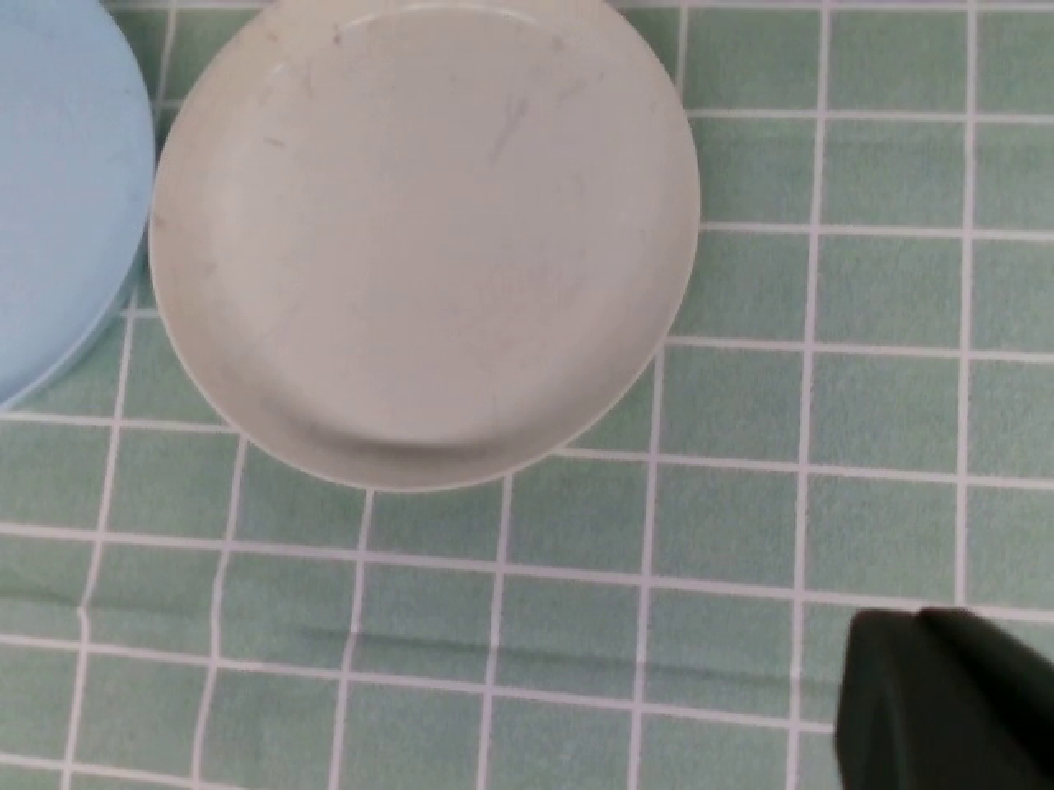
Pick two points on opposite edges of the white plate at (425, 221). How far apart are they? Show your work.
Real span ≈ 19.2 cm
Opposite edges: (150, 245), (695, 245)
Span in pixels = 695 - 150 = 545 px
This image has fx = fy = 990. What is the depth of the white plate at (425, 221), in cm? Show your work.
Depth = focal length × real span / span in pixels = 990 × 19.2 / 545 = 34.9 cm
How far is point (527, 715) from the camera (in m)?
0.334
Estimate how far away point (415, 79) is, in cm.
37.1
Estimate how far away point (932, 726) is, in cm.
8.6
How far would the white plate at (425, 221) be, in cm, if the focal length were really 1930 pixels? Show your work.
Depth = focal length × real span / span in pixels = 1930 × 19.2 / 545 = 68.0 cm
